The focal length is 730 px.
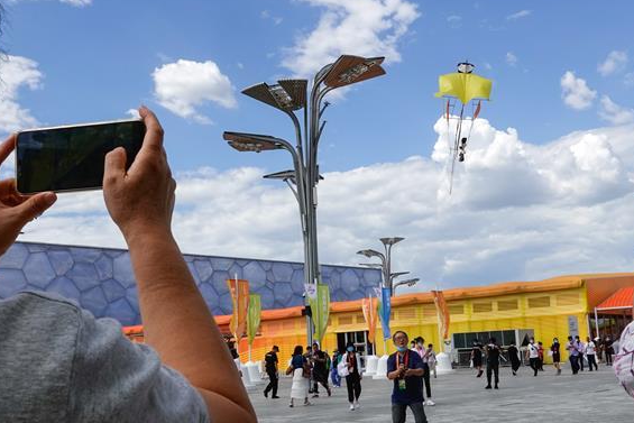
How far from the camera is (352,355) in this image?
17.6 metres

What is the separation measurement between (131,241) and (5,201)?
1.90 feet

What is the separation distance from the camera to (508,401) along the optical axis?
16387mm

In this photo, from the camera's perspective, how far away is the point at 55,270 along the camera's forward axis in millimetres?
64420

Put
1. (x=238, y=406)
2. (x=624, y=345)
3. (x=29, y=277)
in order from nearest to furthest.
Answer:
(x=238, y=406) → (x=624, y=345) → (x=29, y=277)

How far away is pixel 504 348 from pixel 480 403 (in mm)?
20441

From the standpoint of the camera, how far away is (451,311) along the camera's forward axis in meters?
39.6

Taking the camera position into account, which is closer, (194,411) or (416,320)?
(194,411)

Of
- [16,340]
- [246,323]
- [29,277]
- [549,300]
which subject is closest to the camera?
[16,340]

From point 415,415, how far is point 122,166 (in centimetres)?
860

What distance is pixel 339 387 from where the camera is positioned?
2743cm

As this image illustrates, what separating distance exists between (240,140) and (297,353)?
8.08 metres

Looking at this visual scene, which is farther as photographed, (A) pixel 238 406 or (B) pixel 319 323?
(B) pixel 319 323

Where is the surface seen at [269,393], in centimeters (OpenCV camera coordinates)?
(-149, 587, 2378)

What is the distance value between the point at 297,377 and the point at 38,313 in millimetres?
18600

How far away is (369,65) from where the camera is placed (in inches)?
841

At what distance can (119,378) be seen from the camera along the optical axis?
0.85 metres

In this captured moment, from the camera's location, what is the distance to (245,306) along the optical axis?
93.0ft

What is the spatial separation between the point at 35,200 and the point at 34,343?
2.27 feet

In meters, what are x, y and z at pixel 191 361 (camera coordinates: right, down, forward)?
(-0.17, 0.20, 1.00)

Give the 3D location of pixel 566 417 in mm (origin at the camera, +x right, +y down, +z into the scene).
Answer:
(4226, 3508, 12039)

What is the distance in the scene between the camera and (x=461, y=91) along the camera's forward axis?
2075 centimetres
